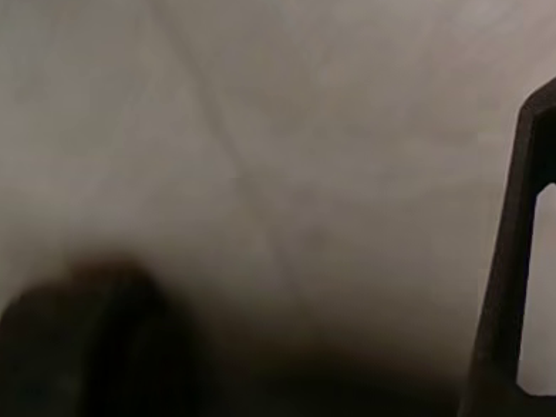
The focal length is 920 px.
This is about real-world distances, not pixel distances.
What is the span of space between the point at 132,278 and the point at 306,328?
10.4cm

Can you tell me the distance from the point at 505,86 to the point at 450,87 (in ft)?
0.09

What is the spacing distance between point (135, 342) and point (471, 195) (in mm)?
194

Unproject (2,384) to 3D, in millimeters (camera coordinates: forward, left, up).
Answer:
(489, 125, -82)

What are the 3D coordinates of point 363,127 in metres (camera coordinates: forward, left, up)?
(0.471, -0.043, 0.041)

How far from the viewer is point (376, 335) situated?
0.57 meters

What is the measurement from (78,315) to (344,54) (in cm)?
19.1

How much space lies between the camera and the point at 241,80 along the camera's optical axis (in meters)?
0.46

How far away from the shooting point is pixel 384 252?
0.53 meters

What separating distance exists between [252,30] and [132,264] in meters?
0.17

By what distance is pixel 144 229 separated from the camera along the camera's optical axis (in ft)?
1.77

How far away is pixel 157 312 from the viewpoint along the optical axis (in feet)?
1.83

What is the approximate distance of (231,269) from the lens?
55.2 cm

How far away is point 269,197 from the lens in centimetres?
51.1

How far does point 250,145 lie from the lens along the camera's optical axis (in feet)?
1.61

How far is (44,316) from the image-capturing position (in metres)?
0.51

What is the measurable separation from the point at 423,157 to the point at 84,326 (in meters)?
0.19

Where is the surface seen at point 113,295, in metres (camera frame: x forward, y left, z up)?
(0.526, 0.082, -0.045)
